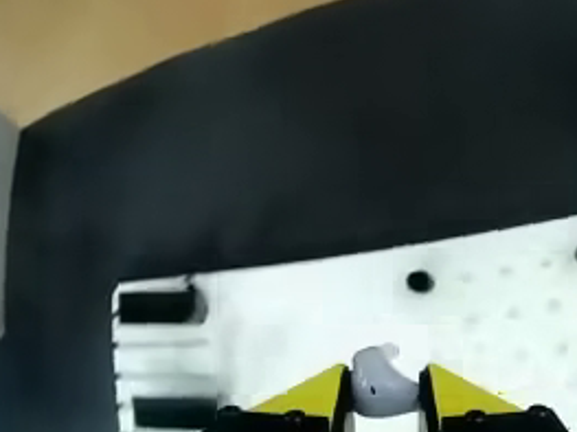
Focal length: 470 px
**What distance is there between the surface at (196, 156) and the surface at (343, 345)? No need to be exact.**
6 inches

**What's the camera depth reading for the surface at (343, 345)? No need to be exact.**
9 inches

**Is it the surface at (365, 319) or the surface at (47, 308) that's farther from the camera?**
the surface at (47, 308)

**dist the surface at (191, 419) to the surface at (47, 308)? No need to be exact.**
7 inches

